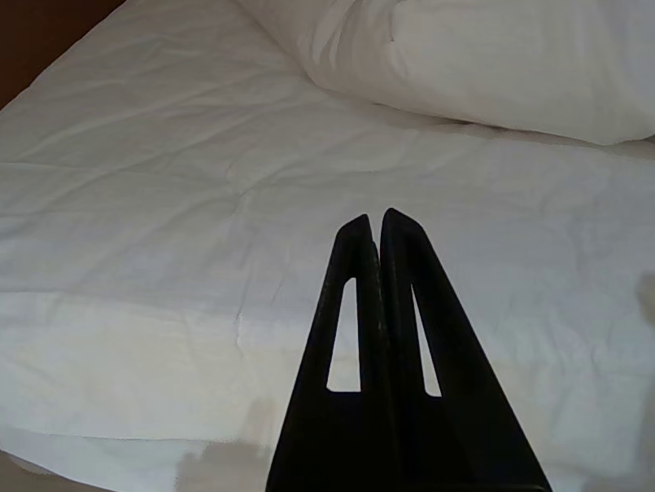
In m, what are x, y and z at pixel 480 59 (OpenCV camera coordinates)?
(0.145, -0.177, 0.507)

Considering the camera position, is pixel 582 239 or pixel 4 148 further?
pixel 4 148

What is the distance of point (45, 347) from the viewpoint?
493mm

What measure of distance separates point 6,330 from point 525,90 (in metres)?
0.542

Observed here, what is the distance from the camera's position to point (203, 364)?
0.475 m

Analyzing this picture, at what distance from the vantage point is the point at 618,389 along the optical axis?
43.1cm

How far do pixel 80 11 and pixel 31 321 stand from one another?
1966 millimetres

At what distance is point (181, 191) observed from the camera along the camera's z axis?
0.528 meters

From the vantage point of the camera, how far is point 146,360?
48.4 cm

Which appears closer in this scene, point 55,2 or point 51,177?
point 51,177

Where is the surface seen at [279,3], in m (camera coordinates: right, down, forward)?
(-0.066, -0.329, 0.728)

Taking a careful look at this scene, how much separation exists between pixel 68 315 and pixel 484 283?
366mm

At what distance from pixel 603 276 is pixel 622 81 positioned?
0.182 m

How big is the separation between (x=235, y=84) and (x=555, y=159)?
0.400 m

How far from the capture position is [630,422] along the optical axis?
0.445 metres

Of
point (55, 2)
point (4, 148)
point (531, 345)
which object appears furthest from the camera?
point (55, 2)

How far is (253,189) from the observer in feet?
1.737

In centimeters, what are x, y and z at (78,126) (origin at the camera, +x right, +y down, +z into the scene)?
(-28.7, -13.7, 61.5)

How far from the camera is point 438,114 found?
1.893ft

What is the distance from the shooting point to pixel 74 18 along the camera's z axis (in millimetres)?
2023

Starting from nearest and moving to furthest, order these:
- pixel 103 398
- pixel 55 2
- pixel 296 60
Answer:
1. pixel 103 398
2. pixel 296 60
3. pixel 55 2

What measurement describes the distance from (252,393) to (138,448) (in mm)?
177

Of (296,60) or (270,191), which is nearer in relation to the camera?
(270,191)
